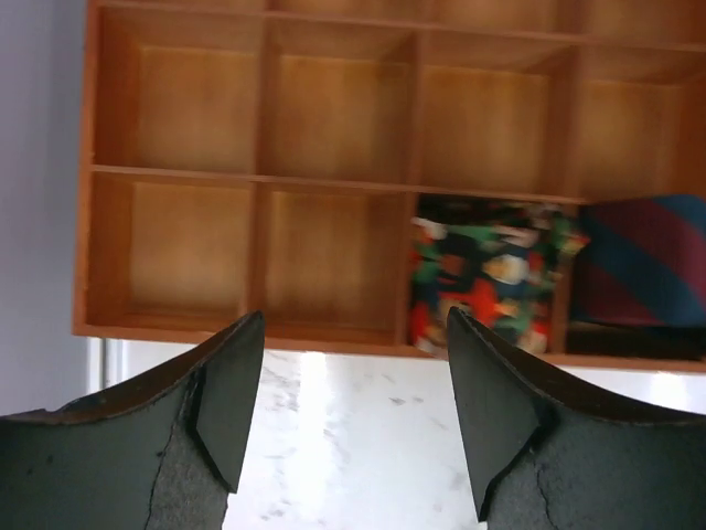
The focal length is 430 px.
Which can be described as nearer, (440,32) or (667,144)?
(440,32)

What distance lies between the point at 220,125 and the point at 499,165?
0.557 feet

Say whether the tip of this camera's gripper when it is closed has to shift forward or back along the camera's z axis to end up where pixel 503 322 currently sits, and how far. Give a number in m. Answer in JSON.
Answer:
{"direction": "forward", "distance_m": 0.060}

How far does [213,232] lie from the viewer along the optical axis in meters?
0.26

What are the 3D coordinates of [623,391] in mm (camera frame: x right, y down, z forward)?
(177, 83, 287)

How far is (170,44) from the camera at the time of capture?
258 mm

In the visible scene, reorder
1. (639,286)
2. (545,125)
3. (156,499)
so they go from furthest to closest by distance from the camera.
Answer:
(545,125) → (639,286) → (156,499)

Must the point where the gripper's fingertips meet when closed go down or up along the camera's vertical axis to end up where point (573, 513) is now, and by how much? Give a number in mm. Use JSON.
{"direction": "down", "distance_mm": 20}

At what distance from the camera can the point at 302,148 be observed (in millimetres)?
260

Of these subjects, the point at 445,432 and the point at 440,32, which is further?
the point at 445,432

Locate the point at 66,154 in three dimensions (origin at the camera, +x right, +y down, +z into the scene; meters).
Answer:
(-0.185, -0.071, 0.271)

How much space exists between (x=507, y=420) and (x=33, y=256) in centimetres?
28.3

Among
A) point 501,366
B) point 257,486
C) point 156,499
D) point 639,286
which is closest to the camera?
point 156,499

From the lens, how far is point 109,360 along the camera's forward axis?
0.28m

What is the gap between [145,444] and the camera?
68 millimetres

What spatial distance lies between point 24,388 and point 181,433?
0.24 m

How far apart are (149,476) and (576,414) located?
6.7 cm

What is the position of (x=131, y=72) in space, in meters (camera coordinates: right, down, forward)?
(-0.134, -0.115, 0.253)

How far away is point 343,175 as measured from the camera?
0.26m

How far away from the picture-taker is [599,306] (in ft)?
0.71

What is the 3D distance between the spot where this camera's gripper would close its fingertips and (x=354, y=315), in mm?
115

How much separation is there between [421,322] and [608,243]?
10.4 cm

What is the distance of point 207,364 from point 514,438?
0.220 feet

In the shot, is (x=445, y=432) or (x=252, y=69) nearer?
(x=252, y=69)

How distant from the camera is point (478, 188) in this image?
0.855 feet

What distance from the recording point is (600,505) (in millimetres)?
60

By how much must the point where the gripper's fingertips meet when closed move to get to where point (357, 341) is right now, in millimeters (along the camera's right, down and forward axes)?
(1, 22, 85)
